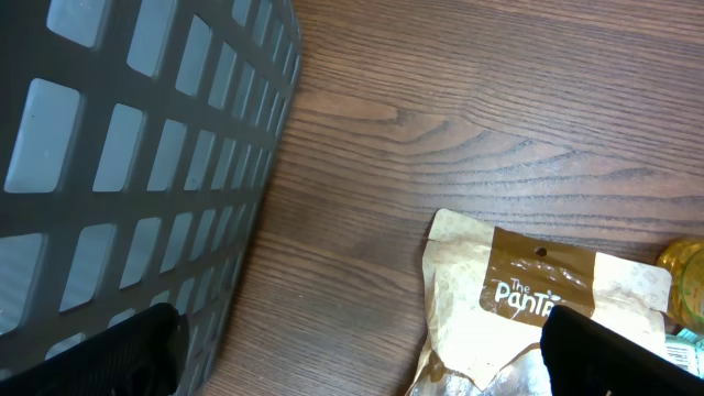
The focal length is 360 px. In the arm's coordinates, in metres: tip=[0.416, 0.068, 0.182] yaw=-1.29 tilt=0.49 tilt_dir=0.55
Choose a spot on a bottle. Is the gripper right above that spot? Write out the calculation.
Bottle: at (680, 259)
Going straight down, the gripper lands at: (385, 246)
Gap right in the image ≈ 0.193 m
Gap up in the image ≈ -0.002 m
Image right, in the arm's axes = (cos(yaw), sin(yaw)) = (cos(-1.29), sin(-1.29)) = (0.277, -0.961)
Image up, in the arm's axes = (-sin(yaw), cos(yaw)) = (0.961, 0.277)
Move = gap right × image right + gap up × image up = 0.193 × (0.277, -0.961) + (-0.002) × (0.961, 0.277) = (0.052, -0.186) m
Goal = tip + move = (0.416, 0.068) + (0.052, -0.186) = (0.468, -0.118) m
Length of the move = √(0.052² + (-0.186)²) = 0.193 m
Lined up (within 0.02 m)? 0.193 ≥ 0.02, so no
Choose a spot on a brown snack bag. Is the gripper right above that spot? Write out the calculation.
Brown snack bag: at (499, 275)
Going straight down, the gripper lands at: (385, 246)
Gap right in the image ≈ 0.079 m
Gap up in the image ≈ -0.014 m
Image right, in the arm's axes = (cos(yaw), sin(yaw)) = (cos(-1.29), sin(-1.29)) = (0.277, -0.961)
Image up, in the arm's axes = (-sin(yaw), cos(yaw)) = (0.961, 0.277)
Move = gap right × image right + gap up × image up = 0.079 × (0.277, -0.961) + (-0.014) × (0.961, 0.277) = (0.008, -0.080) m
Goal = tip + move = (0.416, 0.068) + (0.008, -0.080) = (0.424, -0.012) m
Length of the move = √(0.008² + (-0.080)²) = 0.080 m
Lined up (within 0.02 m)? 0.080 ≥ 0.02, so no
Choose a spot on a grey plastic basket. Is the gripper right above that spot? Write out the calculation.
Grey plastic basket: at (150, 81)
Going straight down, the gripper lands at: (385, 246)
Gap right in the image ≈ -0.074 m
Gap up in the image ≈ 0.074 m
Image right, in the arm's axes = (cos(yaw), sin(yaw)) = (cos(-1.29), sin(-1.29)) = (0.277, -0.961)
Image up, in the arm's axes = (-sin(yaw), cos(yaw)) = (0.961, 0.277)
Move = gap right × image right + gap up × image up = -0.074 × (0.277, -0.961) + 0.074 × (0.961, 0.277) = (0.051, 0.092) m
Goal = tip + move = (0.416, 0.068) + (0.051, 0.092) = (0.467, 0.160) m
Length of the move = √(0.051² + 0.092²) = 0.105 m
Lined up (within 0.02 m)? 0.105 ≥ 0.02, so no
